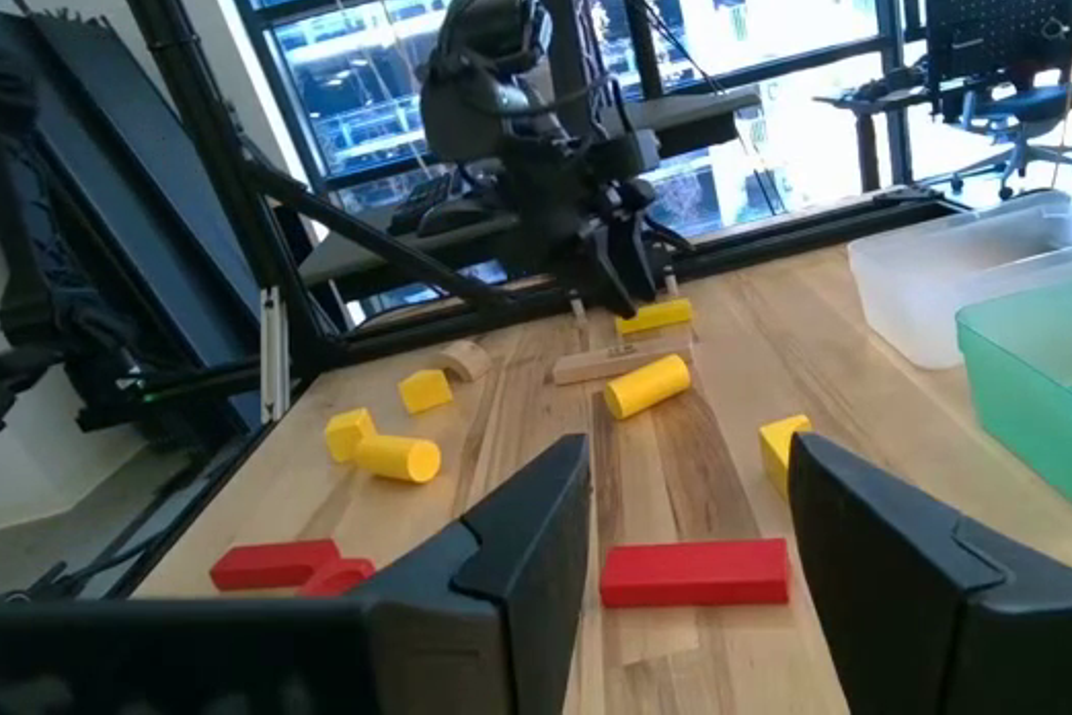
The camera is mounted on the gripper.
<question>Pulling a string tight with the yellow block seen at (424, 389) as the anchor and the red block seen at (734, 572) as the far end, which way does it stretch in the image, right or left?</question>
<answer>right</answer>
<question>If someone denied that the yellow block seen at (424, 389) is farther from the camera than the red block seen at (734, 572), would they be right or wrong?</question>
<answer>wrong</answer>
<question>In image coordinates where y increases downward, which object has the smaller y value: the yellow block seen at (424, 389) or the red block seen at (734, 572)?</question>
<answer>the yellow block</answer>
